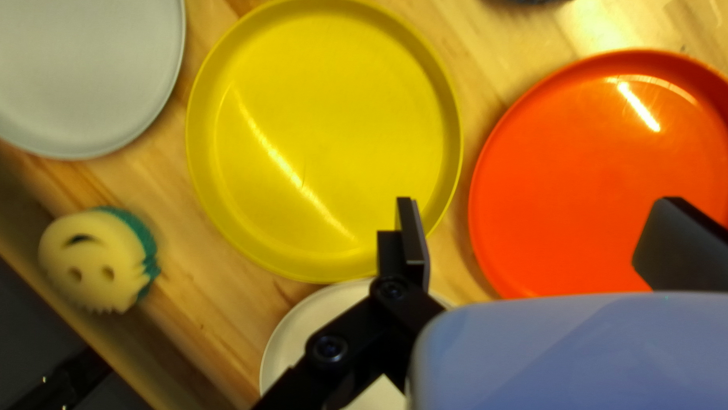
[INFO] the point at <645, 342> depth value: 6.8cm
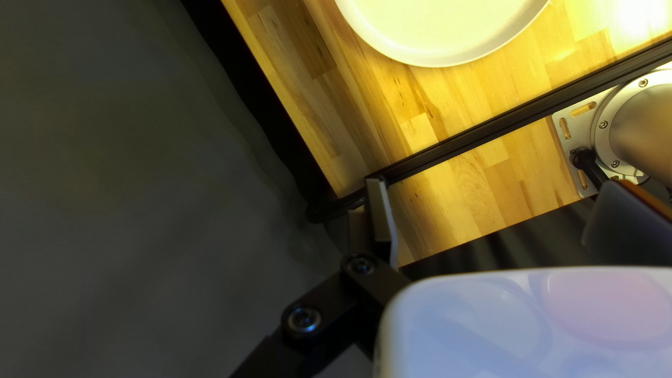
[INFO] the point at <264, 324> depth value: 43.1cm
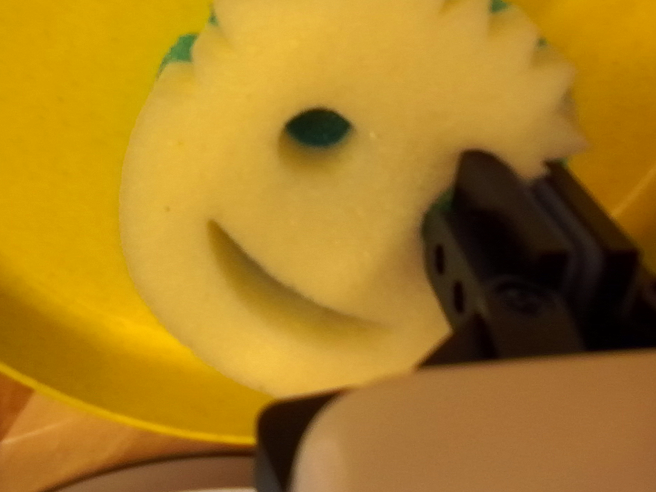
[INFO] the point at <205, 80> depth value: 13.7cm
